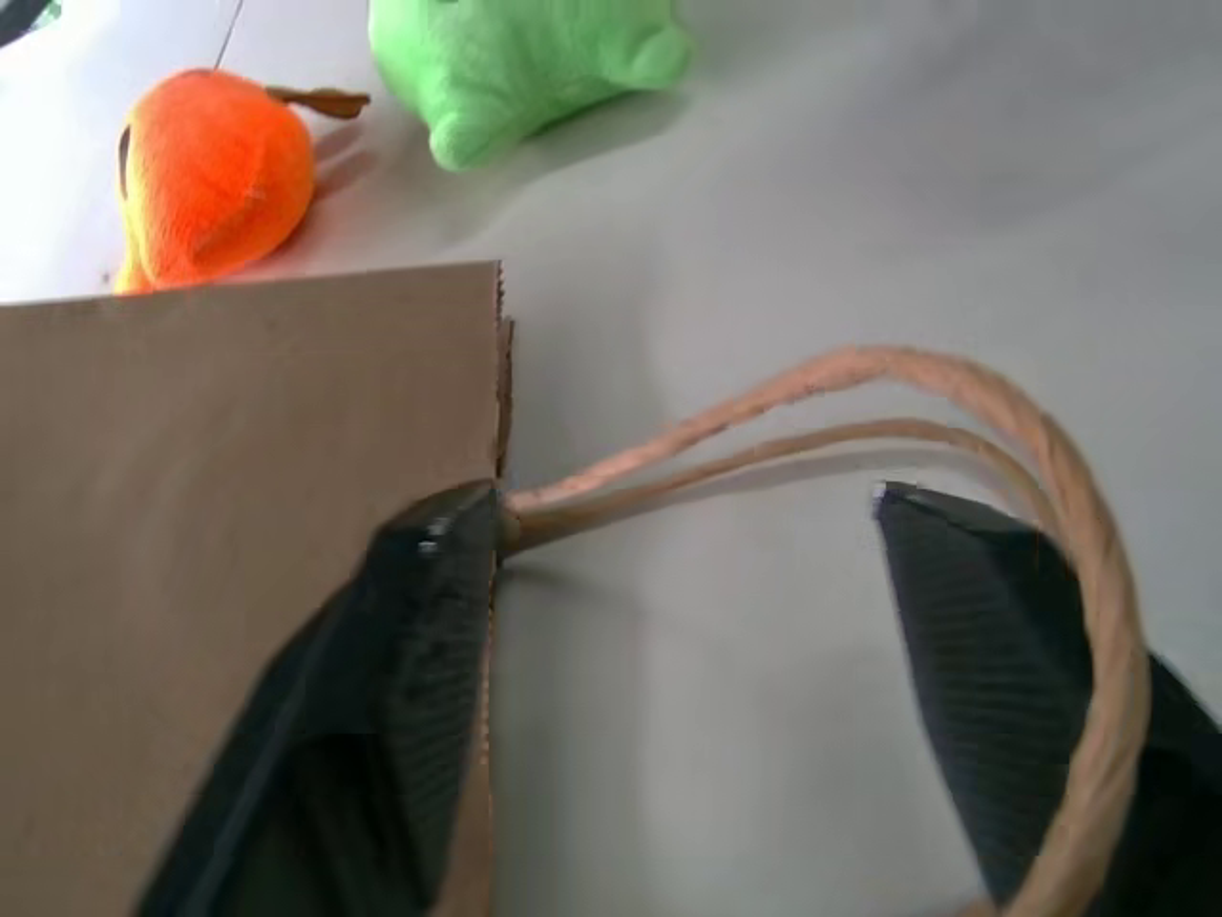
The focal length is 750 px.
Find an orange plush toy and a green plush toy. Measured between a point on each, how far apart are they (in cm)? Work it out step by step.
Orange plush toy: at (214, 148), depth ≈ 21.1 cm
Green plush toy: at (489, 71), depth ≈ 19.4 cm
Difference across the image ≈ 8.2 cm
Depth difference = 21.1 - 19.4 = 1.7 cm
Total distance = sqrt(difference across the image^2 + depth difference^2) = sqrt(8.2^2 + 1.7^2) = 8.4 cm
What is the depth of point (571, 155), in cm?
19.6
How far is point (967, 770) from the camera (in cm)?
7.6
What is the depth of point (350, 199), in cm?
22.8
